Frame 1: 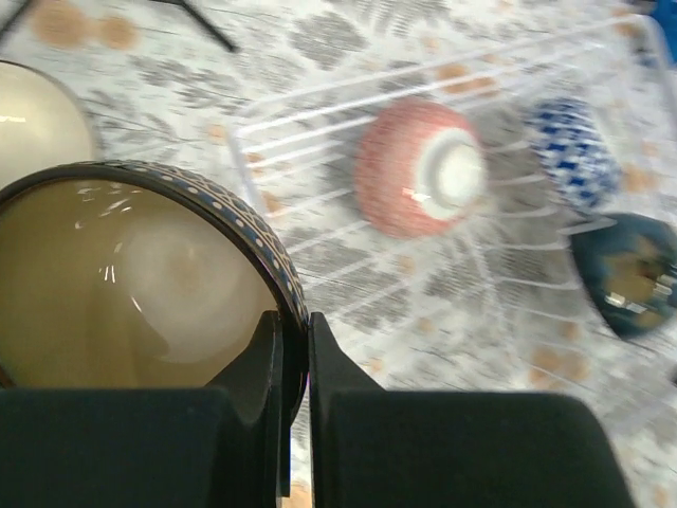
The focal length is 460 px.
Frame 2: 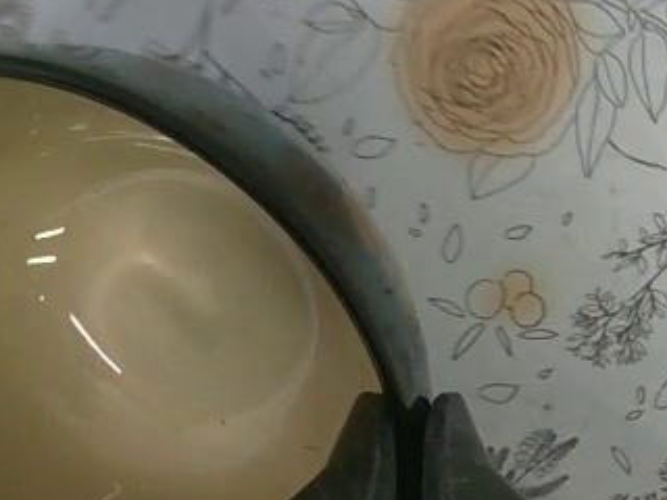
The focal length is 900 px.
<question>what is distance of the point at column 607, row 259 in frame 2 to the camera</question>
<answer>187 mm.</answer>
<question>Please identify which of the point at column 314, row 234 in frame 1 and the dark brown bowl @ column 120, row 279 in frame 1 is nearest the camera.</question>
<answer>The dark brown bowl @ column 120, row 279 in frame 1.</answer>
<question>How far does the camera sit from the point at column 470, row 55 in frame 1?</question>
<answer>485 mm.</answer>
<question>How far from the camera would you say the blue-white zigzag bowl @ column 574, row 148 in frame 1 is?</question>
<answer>384 mm.</answer>
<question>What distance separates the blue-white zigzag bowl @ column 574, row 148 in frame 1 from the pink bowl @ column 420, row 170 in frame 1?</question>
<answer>144 mm.</answer>
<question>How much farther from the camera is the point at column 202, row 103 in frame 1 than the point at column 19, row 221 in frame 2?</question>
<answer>185 mm.</answer>
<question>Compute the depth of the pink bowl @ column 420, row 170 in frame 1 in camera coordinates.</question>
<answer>335 mm.</answer>
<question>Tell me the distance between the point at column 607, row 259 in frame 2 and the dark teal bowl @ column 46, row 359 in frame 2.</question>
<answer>118 mm.</answer>
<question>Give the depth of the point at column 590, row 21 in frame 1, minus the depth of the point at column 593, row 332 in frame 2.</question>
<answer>377 mm.</answer>
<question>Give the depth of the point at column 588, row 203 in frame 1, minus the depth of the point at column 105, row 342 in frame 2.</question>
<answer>215 mm.</answer>
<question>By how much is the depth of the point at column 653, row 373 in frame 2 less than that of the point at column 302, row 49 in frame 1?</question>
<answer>215 mm.</answer>
